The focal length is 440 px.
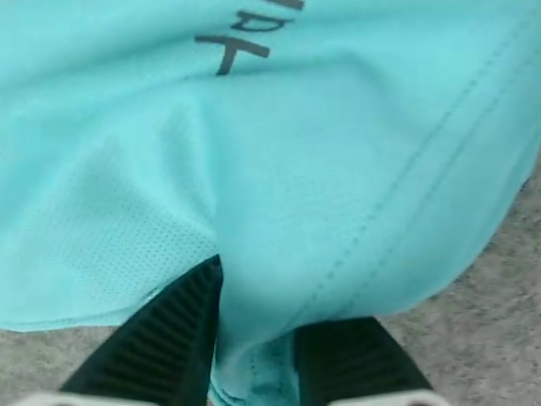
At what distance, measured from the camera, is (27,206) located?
0.448 feet

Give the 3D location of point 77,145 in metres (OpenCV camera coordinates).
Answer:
(-0.056, -0.017, 0.132)

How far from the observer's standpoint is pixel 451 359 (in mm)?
185

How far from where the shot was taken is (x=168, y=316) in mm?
103

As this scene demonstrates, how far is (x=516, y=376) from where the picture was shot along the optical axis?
189 mm

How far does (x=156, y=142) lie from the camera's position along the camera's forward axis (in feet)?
0.423

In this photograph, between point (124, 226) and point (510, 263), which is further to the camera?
point (510, 263)

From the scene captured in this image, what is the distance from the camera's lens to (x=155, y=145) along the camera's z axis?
12.9 cm

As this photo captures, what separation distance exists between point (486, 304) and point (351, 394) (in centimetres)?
11.6

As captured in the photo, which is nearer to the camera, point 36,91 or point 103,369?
point 103,369

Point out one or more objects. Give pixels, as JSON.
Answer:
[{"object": "teal shirt", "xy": [336, 135]}]

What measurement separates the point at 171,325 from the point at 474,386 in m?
0.153

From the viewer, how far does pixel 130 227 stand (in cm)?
13.8

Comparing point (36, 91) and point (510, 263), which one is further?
point (510, 263)

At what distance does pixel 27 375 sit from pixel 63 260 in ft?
0.265

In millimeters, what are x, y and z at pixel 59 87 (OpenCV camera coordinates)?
(-61, -33, 130)

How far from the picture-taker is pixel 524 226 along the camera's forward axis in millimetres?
158

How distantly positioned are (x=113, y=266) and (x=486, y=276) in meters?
0.134
